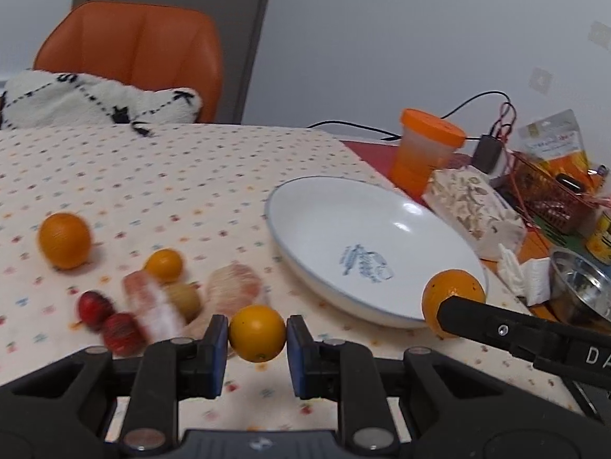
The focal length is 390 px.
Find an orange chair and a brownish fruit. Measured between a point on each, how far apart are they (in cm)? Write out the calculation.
Orange chair: at (138, 49), depth: about 86.7 cm
Brownish fruit: at (183, 298), depth: about 23.6 cm
Difference across the image: about 55.9 cm
Depth difference = 86.7 - 23.6 = 63.1 cm
Straight-line distance = sqrt(difference across the image^2 + depth difference^2) = sqrt(55.9^2 + 63.1^2) = 84.3 cm
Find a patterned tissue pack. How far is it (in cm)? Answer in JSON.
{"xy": [470, 201], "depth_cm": 42.2}
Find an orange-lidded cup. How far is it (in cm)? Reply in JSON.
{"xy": [425, 155], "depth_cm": 50.6}
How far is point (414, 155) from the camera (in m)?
0.515
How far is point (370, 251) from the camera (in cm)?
35.9
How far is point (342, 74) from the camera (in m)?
1.283
